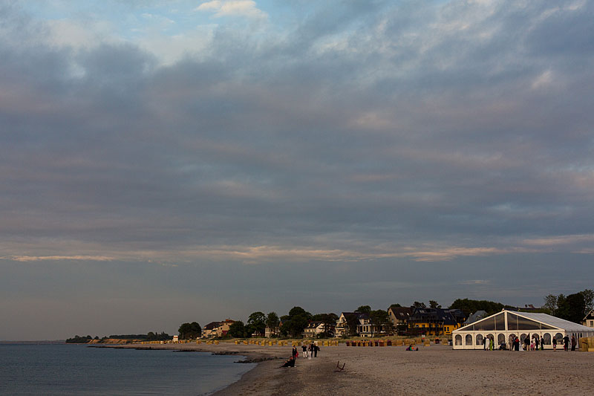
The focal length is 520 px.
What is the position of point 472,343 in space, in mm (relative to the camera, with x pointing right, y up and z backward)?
(19040, -15780, -56219)

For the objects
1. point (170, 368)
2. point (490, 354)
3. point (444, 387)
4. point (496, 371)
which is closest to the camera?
point (444, 387)

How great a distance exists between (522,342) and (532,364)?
23903mm

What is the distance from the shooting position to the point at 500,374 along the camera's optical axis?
25.6 m

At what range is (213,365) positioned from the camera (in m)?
75.5

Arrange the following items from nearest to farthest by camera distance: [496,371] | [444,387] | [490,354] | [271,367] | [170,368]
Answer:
[444,387] → [496,371] → [490,354] → [271,367] → [170,368]

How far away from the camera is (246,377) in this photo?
46906mm

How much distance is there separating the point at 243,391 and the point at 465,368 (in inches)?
547

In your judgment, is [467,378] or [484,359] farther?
[484,359]

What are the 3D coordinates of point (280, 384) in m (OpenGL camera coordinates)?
(-1.07, -11.97, -33.31)

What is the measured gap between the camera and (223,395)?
3362 cm

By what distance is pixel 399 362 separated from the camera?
3969 centimetres

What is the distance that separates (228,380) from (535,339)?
98.8ft

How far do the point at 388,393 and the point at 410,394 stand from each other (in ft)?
4.03

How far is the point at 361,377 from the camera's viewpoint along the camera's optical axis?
102 feet

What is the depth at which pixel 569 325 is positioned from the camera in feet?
179

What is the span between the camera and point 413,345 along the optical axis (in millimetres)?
78375

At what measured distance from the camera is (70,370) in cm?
7644

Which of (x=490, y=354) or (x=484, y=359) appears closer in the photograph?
(x=484, y=359)

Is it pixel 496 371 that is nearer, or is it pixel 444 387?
pixel 444 387

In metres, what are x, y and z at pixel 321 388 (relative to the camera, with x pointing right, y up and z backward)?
(1.25, -9.85, -26.77)

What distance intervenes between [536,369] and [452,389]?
8743 mm

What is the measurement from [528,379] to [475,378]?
2.54 meters
